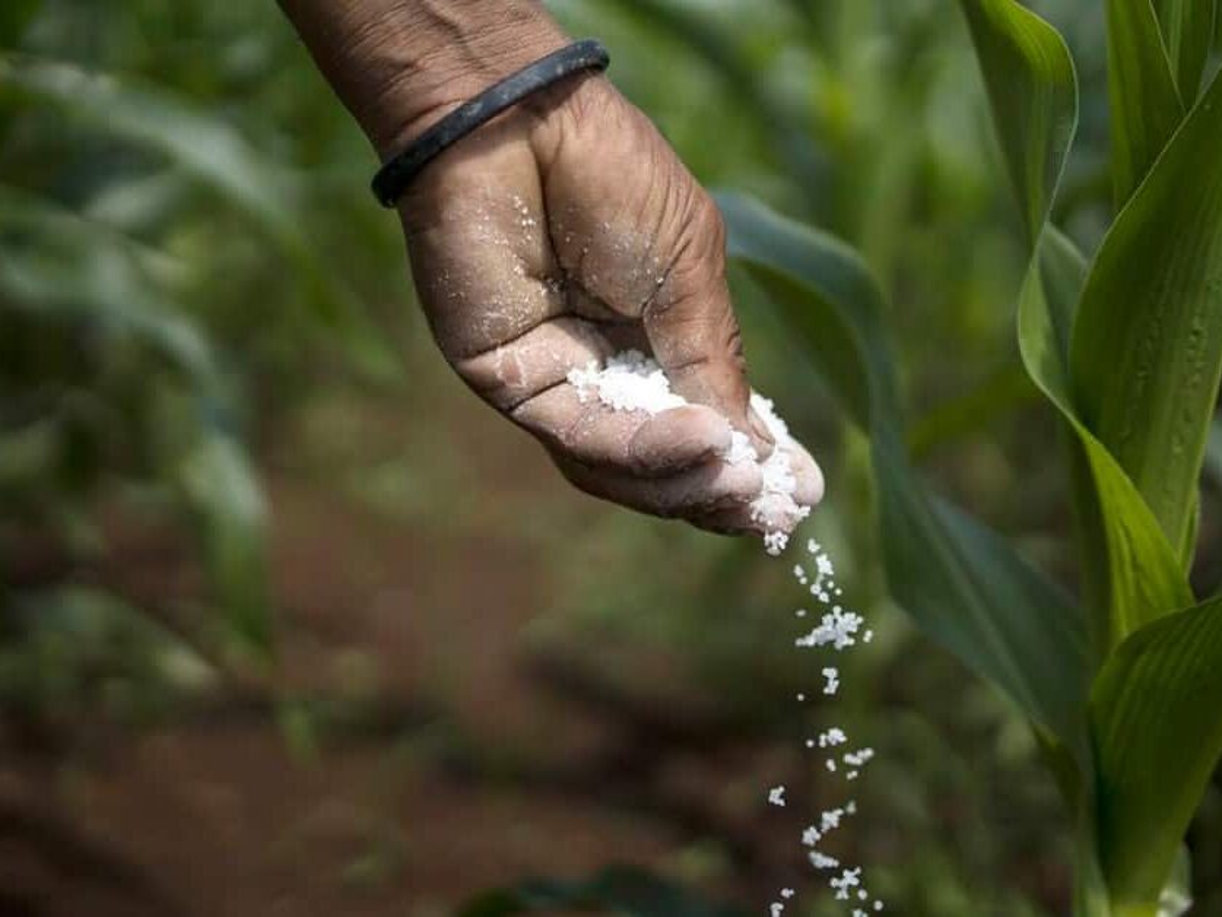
Please give distance of the black bracelet seen at <482, 116> from the green corn leaf seen at <913, 516>. No need to be exact. Spell it out.
Twenty centimetres
The green corn leaf seen at <913, 516> and the black bracelet seen at <482, 116>: which is further from the camera?
The green corn leaf
Let me know the length of the black bracelet seen at <482, 116>. No need to be exact. Spell it out.
Seven centimetres
